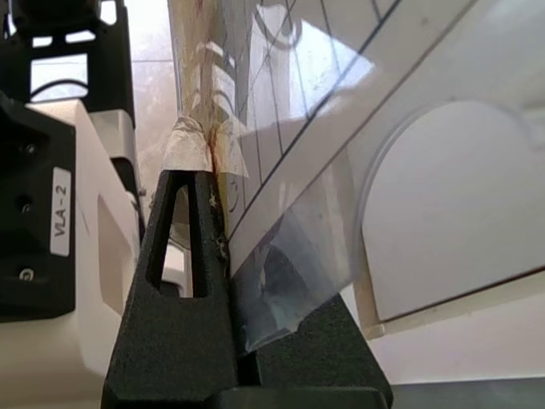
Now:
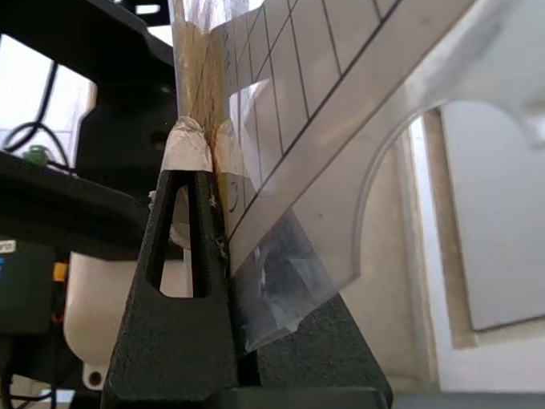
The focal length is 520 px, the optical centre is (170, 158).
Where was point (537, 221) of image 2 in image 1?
[425, 217]
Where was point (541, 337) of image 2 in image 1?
[433, 324]
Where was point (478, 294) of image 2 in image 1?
[382, 286]
